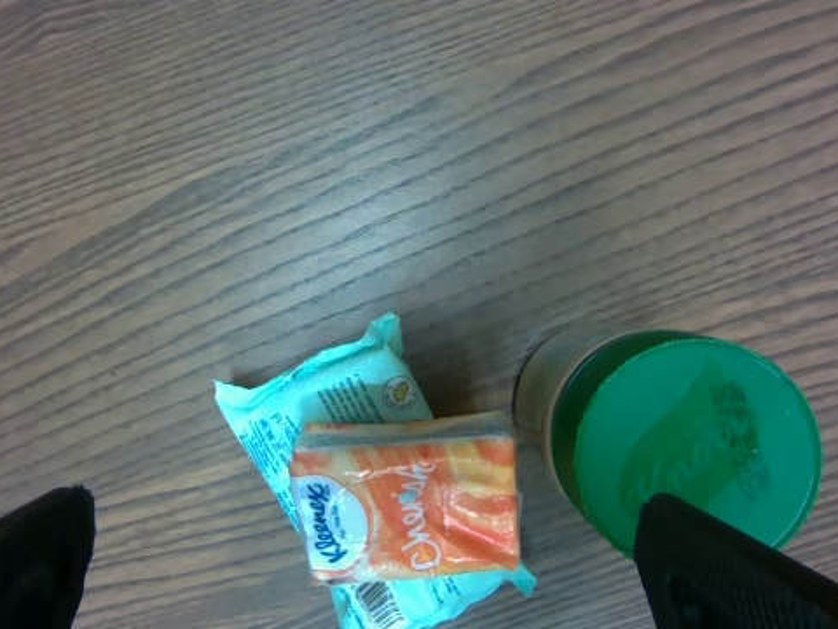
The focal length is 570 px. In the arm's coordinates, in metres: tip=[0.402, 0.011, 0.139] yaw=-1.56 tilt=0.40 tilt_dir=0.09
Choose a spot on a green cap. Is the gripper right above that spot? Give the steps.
Green cap: at (697, 427)
Spot straight below the gripper: (380, 400)
Offset right in the image ≈ 0.085 m
Offset up in the image ≈ 0.003 m
Image right, in the arm's axes = (cos(yaw), sin(yaw)) = (cos(-1.56), sin(-1.56)) = (0.011, -1.000)
Image up, in the arm's axes = (-sin(yaw), cos(yaw)) = (1.000, 0.011)
Move = offset right × image right + offset up × image up = 0.085 × (0.011, -1.000) + 0.003 × (1.000, 0.011) = (0.004, -0.085) m
New position = tip + move = (0.402, 0.011) + (0.004, -0.085) = (0.406, -0.074) m
Distance to move = √(0.004² + (-0.085)²) = 0.085 m
Lined up (within 0.02 m)? 0.085 ≥ 0.02, so no
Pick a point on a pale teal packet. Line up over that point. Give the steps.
Pale teal packet: at (351, 385)
Spot straight below the gripper: (380, 400)
Offset right in the image ≈ -0.011 m
Offset up in the image ≈ 0.005 m
Image right, in the arm's axes = (cos(yaw), sin(yaw)) = (cos(-1.56), sin(-1.56)) = (0.011, -1.000)
Image up, in the arm's axes = (-sin(yaw), cos(yaw)) = (1.000, 0.011)
Move = offset right × image right + offset up × image up = -0.011 × (0.011, -1.000) + 0.005 × (1.000, 0.011) = (0.005, 0.011) m
New position = tip + move = (0.402, 0.011) + (0.005, 0.011) = (0.407, 0.022) m
Distance to move = √(0.005² + 0.011²) = 0.012 m
Lined up before the move (within 0.02 m)? 0.012 < 0.02, so yes
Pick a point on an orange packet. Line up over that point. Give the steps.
Orange packet: at (402, 486)
Spot straight below the gripper: (380, 400)
Offset right in the image ≈ 0.008 m
Offset up in the image ≈ -0.021 m
Image right, in the arm's axes = (cos(yaw), sin(yaw)) = (cos(-1.56), sin(-1.56)) = (0.011, -1.000)
Image up, in the arm's axes = (-sin(yaw), cos(yaw)) = (1.000, 0.011)
Move = offset right × image right + offset up × image up = 0.008 × (0.011, -1.000) + (-0.021) × (1.000, 0.011) = (-0.021, -0.008) m
New position = tip + move = (0.402, 0.011) + (-0.021, -0.008) = (0.381, 0.003) m
Distance to move = √((-0.021)² + (-0.008)²) = 0.022 m
Lined up before the move (within 0.02 m)? 0.022 ≥ 0.02, so no
